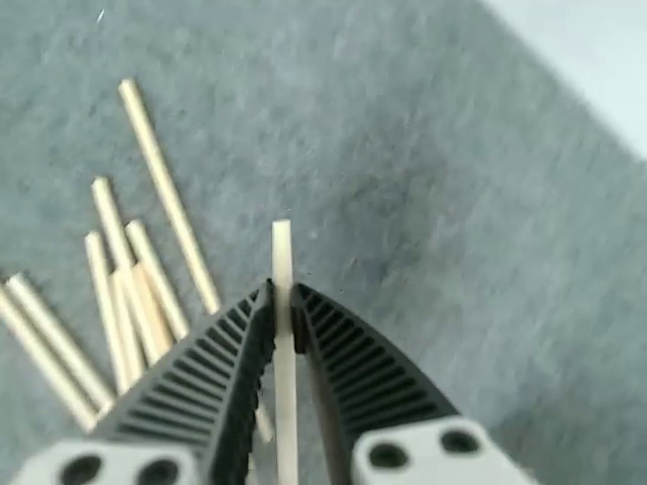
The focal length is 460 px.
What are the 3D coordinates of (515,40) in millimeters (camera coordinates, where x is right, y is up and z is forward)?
(106, 105, 245)

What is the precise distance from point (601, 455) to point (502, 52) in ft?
0.865

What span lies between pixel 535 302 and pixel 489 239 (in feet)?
0.163

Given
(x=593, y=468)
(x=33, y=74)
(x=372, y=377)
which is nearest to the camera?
(x=372, y=377)

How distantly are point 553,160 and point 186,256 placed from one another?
0.205 meters

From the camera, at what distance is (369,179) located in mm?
240

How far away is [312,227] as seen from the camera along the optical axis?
0.237 meters

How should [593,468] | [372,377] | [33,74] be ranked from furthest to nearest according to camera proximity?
[593,468]
[33,74]
[372,377]

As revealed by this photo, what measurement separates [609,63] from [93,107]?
10.51 inches

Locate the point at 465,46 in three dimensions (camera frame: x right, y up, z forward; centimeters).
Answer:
(7.8, 9.9, 23.9)

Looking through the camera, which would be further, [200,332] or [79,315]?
[79,315]

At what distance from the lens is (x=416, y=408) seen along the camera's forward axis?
85 mm

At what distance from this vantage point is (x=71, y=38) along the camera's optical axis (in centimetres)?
20.2

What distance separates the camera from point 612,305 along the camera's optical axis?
11.07 inches

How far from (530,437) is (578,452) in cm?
4.1

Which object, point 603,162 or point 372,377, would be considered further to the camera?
point 603,162

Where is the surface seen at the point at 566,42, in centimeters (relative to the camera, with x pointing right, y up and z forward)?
(13.8, 10.7, 25.3)

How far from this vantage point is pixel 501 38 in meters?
0.243

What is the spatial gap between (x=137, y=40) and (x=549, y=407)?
1.005ft

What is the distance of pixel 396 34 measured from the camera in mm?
233

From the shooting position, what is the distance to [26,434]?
0.212 metres

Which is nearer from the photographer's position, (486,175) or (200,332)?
(200,332)

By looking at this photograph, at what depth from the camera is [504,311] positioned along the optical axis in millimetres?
268
